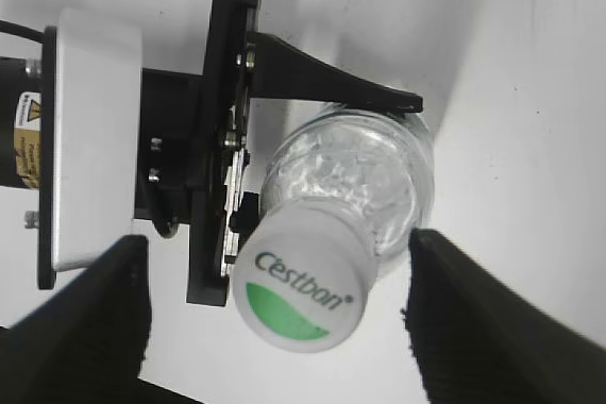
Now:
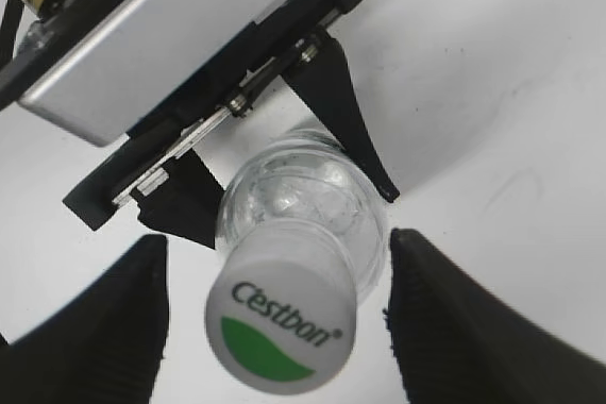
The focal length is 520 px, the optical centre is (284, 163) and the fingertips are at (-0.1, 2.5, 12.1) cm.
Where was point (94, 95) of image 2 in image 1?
[91, 223]
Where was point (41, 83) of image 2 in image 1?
[54, 242]
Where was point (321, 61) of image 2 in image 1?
[261, 57]
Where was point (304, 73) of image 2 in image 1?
[255, 79]
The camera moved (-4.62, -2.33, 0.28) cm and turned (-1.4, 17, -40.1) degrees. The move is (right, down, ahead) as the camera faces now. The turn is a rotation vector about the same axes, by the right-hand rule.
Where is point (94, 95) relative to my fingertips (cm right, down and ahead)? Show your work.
Same point in image 1: (91, 223)
Lens distortion: small
Without the rotation = (91, 223) rotated by (1.4, -17, 40.1) degrees = (-87, -1)
Disparity in x = -87 - 94 = -181 px
Pixels from centre = -87 - 284 = -371 px
Depth = (focal length * move right - pixels from centre * move ahead) / disparity = (520 * (-4.62) - (-371) * 0.28) / (-181) = (-2402.4 - (-103.88)) / (-181) = -2298.52 / (-181) = 12.7 cm
Right of the camera = (x - centre x) * depth / focal length = (94 - 284) * 12.7 / 520 = -4.6 cm
Down from the camera = (y - centre y) * depth / focal length = (95 - 163) * 12.7 / 520 = -1.7 cm
From the fingertips = (right, down, depth) - fingertips = (-4.6, -1.7, 12.7) - (-0.1, 2.5, 12.1) = (-4.5, -4.2, 0.6) cm
Between the fingers? no
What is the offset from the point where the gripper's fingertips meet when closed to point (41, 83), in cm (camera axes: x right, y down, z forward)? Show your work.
Same point in image 1: (54, 242)
Lens distortion: small
Without the rotation = (54, 242) rotated by (1.4, -17, 40.1) degrees = (-144, -16)
Disparity in x = -144 - 41 = -185 px
Pixels from centre = -144 - 284 = -428 px
Depth = (focal length * move right - pixels from centre * move ahead) / disparity = (520 * (-4.62) - (-428) * 0.28) / (-185) = (-2402.4 - (-119.84)) / (-185) = -2282.56 / (-185) = 12.3 cm
Right of the camera = (x - centre x) * depth / focal length = (41 - 284) * 12.3 / 520 = -5.7 cm
Down from the camera = (y - centre y) * depth / focal length = (83 - 163) * 12.3 / 520 = -1.9 cm
From the fingertips = (right, down, depth) - fingertips = (-5.7, -1.9, 12.3) - (-0.1, 2.5, 12.1) = (-5.6, -4.4, 0.2) cm
Between the fingers? no
